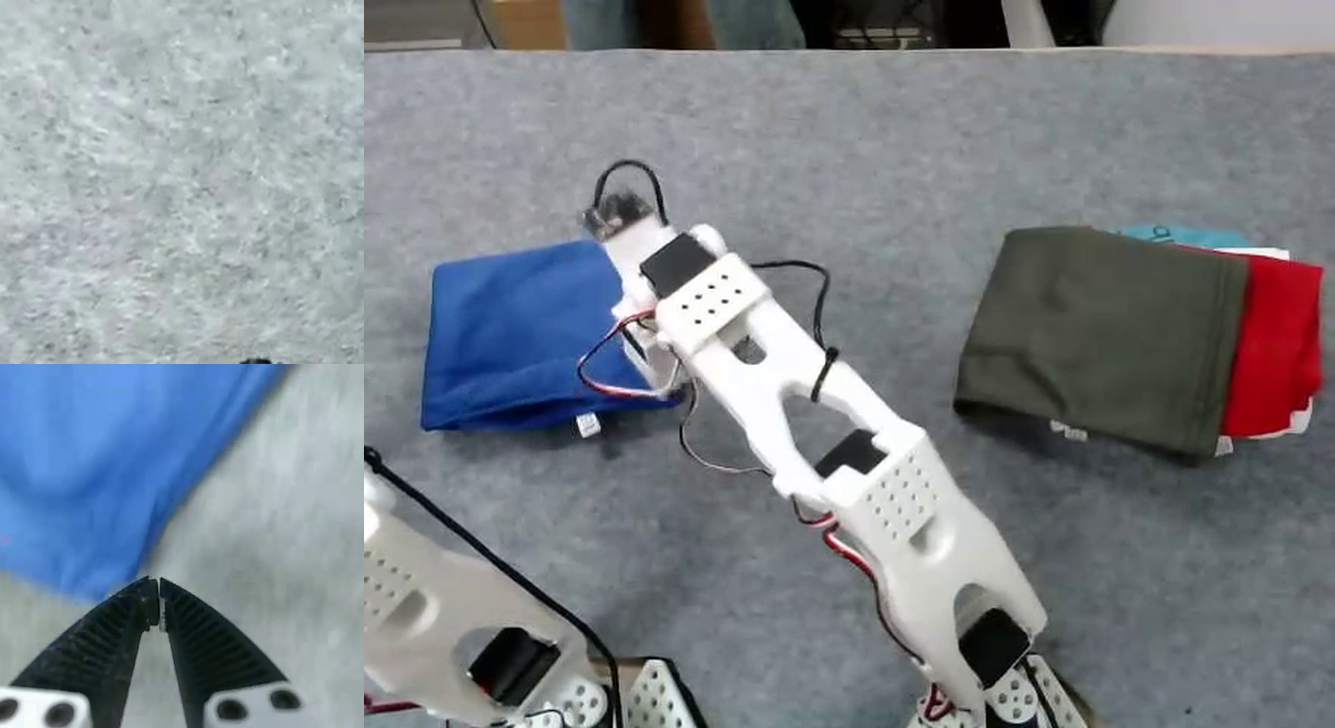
[request] Please report the distance between the lens and the spot at 197,185.
[reply] Roughly 6.0 inches from the viewpoint.
[request] What's the distance from my viewpoint to the spot at 77,58?
[reply] The camera is 5.9 inches from the spot at 77,58.
[request] Camera-to-spot at 30,218 range?
[reply] I'd say 6.3 inches.
[request] How far back from the lens is the spot at 183,145?
[reply] Around 6.0 inches.
[request] Where along the depth axis is the spot at 310,91, counting from the camera?
[reply] Roughly 5.7 inches from the viewpoint.
[request] What's the z-distance of the spot at 35,192 from the camera?
[reply] The spot at 35,192 sits about 6.2 inches away.
[request] Let me know the depth of the spot at 5,192.
[reply] Somewhere near 6.3 inches.
